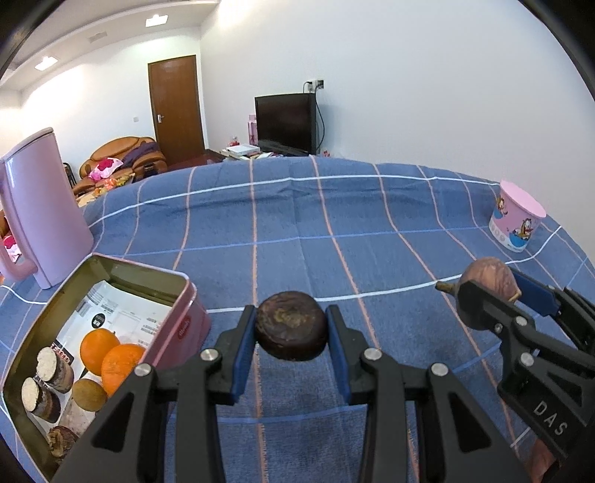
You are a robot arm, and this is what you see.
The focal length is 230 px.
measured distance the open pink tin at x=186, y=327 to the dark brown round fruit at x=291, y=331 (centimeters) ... 7.9
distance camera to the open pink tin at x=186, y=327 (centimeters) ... 13.4
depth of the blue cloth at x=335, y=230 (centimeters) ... 26.9
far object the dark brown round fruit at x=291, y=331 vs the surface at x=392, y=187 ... surface at x=392, y=187
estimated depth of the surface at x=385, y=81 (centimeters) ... 89.2
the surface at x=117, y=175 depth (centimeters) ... 208.9
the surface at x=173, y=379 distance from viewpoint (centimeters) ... 6.5
